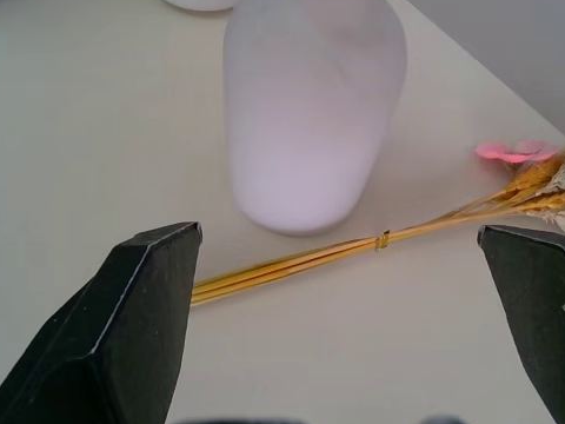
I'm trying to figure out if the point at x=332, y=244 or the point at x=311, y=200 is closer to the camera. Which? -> The point at x=311, y=200.
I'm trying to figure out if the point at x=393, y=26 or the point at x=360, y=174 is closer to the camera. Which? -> The point at x=393, y=26.
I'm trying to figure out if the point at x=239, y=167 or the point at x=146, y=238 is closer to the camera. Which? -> The point at x=146, y=238.
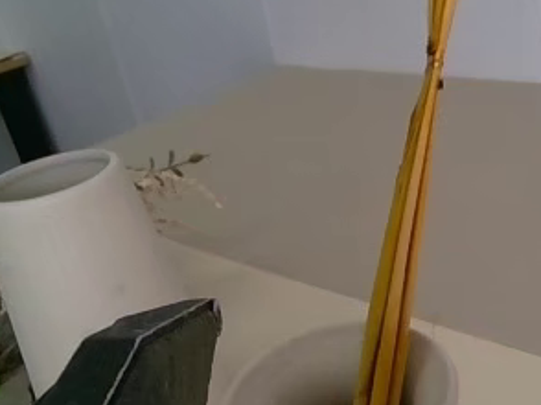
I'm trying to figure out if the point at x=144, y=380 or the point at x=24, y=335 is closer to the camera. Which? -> The point at x=144, y=380.
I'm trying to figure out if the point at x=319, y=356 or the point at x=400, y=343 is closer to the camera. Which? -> The point at x=400, y=343.
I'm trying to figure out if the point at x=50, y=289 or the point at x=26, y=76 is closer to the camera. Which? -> The point at x=50, y=289.
